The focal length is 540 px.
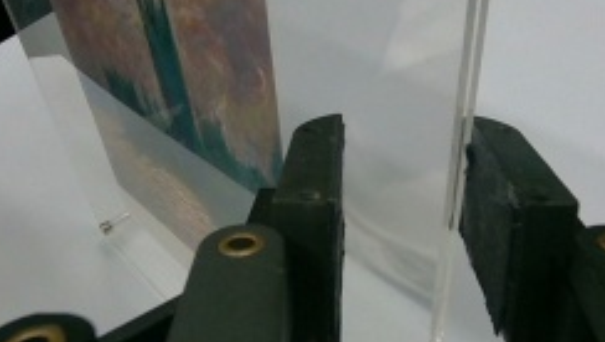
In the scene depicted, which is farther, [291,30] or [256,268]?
[291,30]

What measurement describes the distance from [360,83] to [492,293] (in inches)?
1.61

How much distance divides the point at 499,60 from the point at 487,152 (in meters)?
0.32

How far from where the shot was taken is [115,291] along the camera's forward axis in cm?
32.8

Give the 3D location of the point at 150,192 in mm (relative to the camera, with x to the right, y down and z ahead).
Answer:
(-69, 9, 259)

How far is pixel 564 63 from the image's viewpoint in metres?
0.35

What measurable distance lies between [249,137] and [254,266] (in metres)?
0.10

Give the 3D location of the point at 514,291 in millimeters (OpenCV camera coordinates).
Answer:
(30, 17, 75)

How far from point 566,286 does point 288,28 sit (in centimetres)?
8.2

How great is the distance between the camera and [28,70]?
1.669 feet

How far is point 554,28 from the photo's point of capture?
0.38 metres

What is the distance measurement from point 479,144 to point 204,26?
0.09 m

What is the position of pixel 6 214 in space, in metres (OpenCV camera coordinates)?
(-0.201, 0.028, 0.393)

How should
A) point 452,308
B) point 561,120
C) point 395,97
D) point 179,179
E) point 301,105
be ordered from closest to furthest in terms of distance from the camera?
1. point 395,97
2. point 301,105
3. point 179,179
4. point 452,308
5. point 561,120

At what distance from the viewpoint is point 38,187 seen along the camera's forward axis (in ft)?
1.32

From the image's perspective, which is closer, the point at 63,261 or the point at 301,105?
the point at 301,105

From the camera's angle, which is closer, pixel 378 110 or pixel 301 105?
pixel 378 110

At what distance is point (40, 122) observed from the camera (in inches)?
17.80

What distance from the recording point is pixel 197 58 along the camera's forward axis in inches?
6.42

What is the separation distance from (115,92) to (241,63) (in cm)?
9.7

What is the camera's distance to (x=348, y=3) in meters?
0.11

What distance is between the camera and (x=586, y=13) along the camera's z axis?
0.38 metres

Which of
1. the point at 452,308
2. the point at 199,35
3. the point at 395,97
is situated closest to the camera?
the point at 395,97
